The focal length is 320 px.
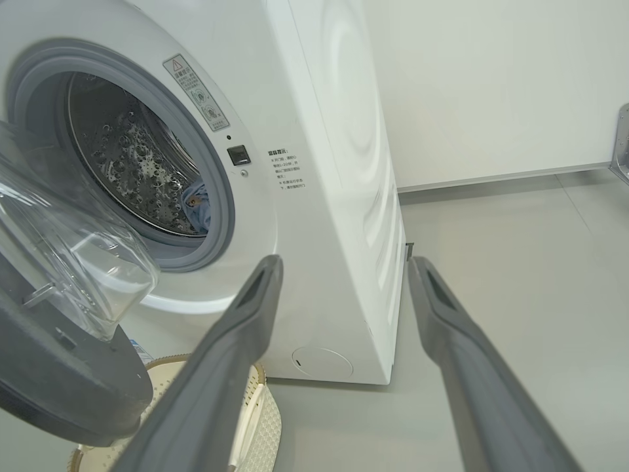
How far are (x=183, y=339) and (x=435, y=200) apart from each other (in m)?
0.81

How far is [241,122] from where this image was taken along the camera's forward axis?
1.092 feet

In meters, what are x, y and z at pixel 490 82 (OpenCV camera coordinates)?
(0.420, -0.368, 0.744)

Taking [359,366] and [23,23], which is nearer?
[23,23]

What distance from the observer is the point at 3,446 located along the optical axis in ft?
2.38

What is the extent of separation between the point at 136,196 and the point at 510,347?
28.84 inches

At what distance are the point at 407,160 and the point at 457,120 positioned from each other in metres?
0.16

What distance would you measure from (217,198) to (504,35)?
2.403 ft

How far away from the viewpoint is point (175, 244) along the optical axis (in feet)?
1.82

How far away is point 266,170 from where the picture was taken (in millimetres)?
340

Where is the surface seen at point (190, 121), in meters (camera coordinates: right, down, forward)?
(-0.133, -0.123, 0.350)

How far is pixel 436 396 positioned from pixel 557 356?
21.7 centimetres

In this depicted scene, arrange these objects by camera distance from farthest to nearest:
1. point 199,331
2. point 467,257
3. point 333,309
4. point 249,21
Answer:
point 467,257 > point 199,331 > point 333,309 > point 249,21

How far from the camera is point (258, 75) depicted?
0.28 m

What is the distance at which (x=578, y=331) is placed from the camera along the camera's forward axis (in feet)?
1.77

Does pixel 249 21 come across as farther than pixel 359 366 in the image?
No

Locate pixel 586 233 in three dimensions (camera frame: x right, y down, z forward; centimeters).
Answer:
(63.5, -0.5, 71.3)

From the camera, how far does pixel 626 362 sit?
18.62 inches

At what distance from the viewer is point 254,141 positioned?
32.3 centimetres

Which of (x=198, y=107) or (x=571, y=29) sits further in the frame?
(x=571, y=29)

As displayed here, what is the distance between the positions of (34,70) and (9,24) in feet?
0.16

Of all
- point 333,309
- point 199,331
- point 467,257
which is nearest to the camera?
point 333,309

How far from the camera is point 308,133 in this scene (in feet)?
1.01
